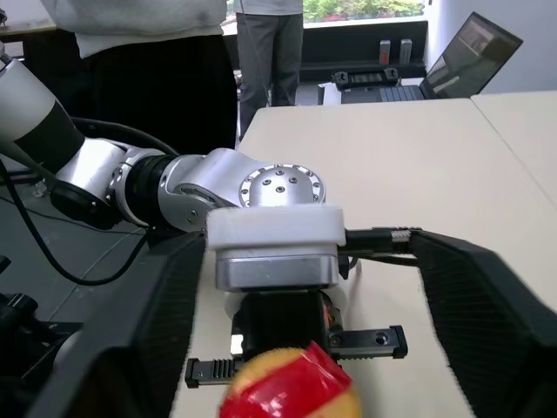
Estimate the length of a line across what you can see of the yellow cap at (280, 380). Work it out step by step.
Real span ≈ 3.0 cm
Opposite edges: (234, 380), (352, 380)
Span in pixels = 352 - 234 = 118 px
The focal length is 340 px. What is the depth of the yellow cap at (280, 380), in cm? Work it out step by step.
Depth = focal length × real span / span in pixels = 340 × 3.0 / 118 = 8.6 cm
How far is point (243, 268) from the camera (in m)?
0.117
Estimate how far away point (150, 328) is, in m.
0.062
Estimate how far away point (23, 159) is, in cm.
26.7
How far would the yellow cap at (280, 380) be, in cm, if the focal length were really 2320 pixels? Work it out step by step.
Depth = focal length × real span / span in pixels = 2320 × 3.0 / 118 = 59.0 cm
